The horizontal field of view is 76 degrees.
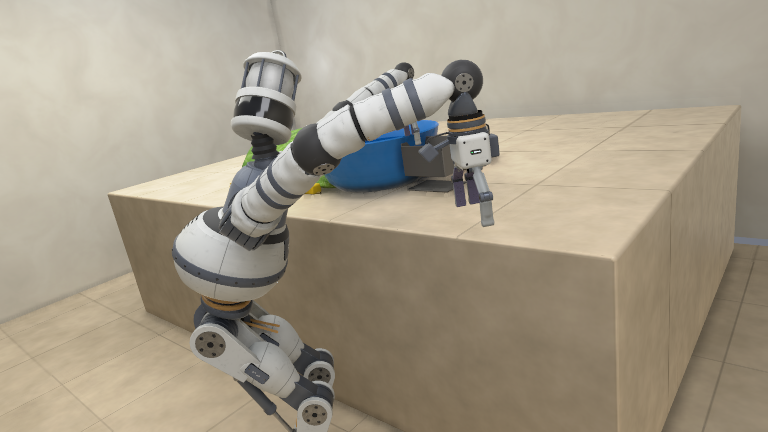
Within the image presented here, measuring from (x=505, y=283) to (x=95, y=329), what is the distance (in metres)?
2.72

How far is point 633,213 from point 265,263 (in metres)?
0.94

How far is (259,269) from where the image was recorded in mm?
1190

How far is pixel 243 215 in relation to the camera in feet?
3.22

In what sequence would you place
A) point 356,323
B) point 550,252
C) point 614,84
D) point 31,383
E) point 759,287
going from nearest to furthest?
point 550,252, point 356,323, point 759,287, point 31,383, point 614,84

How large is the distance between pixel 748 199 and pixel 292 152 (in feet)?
9.38

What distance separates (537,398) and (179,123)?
12.144 feet

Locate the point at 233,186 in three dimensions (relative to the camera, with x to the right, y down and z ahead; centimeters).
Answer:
(-36.6, -7.2, 120.2)

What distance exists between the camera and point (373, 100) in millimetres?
799

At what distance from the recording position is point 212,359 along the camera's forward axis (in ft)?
4.14

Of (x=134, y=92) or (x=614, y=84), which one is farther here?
(x=134, y=92)

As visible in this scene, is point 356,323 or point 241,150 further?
point 241,150

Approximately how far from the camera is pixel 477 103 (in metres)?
3.61

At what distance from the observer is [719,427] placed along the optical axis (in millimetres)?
1556

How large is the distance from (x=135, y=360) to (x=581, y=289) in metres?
2.31

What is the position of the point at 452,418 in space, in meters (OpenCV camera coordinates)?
(0.215, 0.637, 1.555)

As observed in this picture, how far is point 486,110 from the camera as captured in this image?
11.740 ft

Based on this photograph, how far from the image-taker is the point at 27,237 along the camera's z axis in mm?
3359

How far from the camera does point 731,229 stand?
2.53 m

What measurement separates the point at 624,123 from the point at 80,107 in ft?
11.64

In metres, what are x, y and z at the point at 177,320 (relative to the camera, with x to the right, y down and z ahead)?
(-1.169, 0.592, 2.800)

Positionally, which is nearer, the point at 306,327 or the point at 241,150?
the point at 306,327

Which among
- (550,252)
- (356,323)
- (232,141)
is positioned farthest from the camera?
(232,141)
